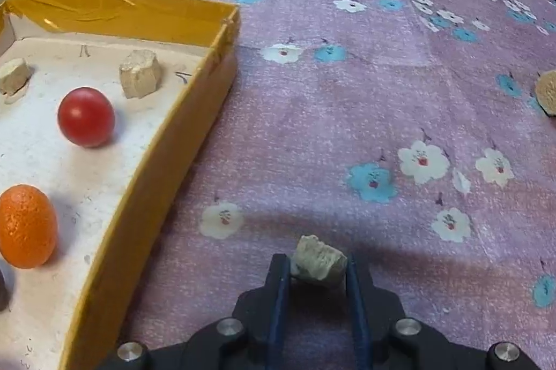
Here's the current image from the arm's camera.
Q1. If the image were flipped top to bottom before planning, on which side, right or left, would the yellow-walled tray at column 193, row 152 appear?
A1. left

Q2. Would a gripper entering from the left border of the photo reach the yellow-walled tray at column 193, row 152 sooner than one entering from the right border?
A2. yes

